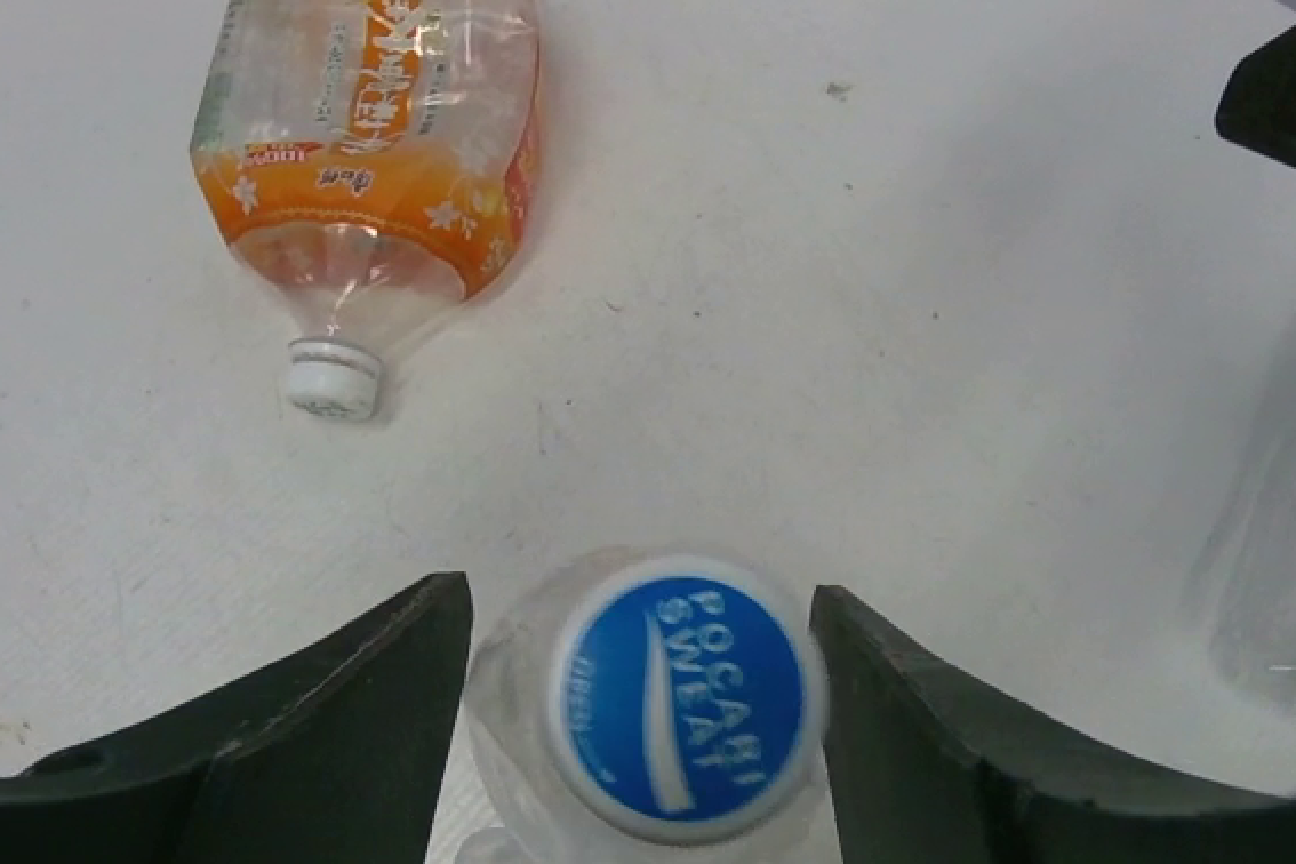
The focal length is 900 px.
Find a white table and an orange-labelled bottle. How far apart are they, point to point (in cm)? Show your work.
White table: at (922, 284), depth ≈ 35.3 cm
Orange-labelled bottle: at (376, 124), depth ≈ 31.5 cm
Gap across the image ≈ 20.9 cm
Depth gap = 35.3 − 31.5 = 3.8 cm
Total distance = √(gap across the image² + depth gap²) = √(20.9² + 3.8²) = 21.2 cm
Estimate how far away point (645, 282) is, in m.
0.35
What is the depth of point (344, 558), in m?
0.31
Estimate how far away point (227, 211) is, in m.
0.30
